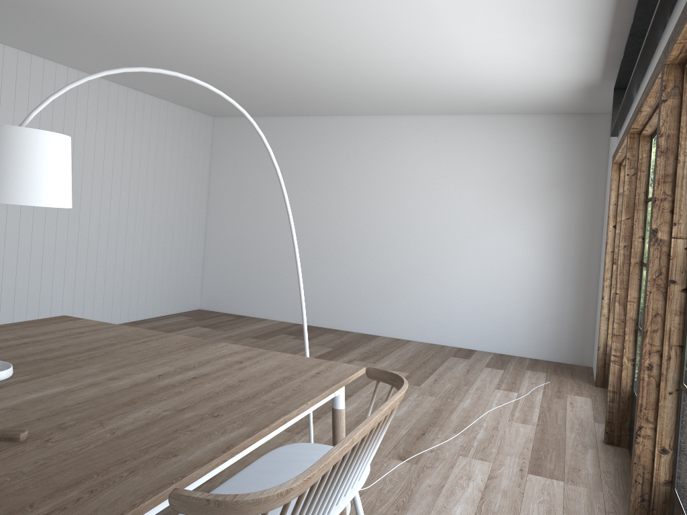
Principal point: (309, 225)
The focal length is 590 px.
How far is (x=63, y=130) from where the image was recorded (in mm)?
6220

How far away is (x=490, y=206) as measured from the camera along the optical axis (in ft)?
23.3

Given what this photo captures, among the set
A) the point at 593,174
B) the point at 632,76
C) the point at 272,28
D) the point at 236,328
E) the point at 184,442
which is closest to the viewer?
the point at 184,442

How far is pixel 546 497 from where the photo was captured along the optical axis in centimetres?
320

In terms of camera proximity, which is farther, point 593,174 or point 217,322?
point 217,322

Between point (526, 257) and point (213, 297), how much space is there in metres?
4.36

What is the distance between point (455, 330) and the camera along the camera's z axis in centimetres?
724

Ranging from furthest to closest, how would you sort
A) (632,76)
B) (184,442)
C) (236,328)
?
(236,328), (632,76), (184,442)

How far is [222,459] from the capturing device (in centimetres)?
161

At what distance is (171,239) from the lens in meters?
8.02

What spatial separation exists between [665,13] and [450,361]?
464cm

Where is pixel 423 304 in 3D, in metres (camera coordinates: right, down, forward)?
(1.42, 0.99, 7.41)

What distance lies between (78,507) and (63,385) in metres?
0.94

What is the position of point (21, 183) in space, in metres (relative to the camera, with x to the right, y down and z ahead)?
(-1.06, -0.16, 2.19)

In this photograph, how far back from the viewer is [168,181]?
310 inches

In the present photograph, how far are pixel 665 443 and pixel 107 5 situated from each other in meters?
4.24

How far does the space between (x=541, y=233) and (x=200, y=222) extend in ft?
15.2

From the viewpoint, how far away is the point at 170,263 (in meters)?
8.03

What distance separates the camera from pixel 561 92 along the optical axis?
585 centimetres

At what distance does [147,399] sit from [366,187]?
596cm

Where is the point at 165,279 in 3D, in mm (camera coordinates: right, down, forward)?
(-1931, 729, 7964)

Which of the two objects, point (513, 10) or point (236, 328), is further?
point (236, 328)

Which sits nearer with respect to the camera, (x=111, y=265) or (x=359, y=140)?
(x=111, y=265)
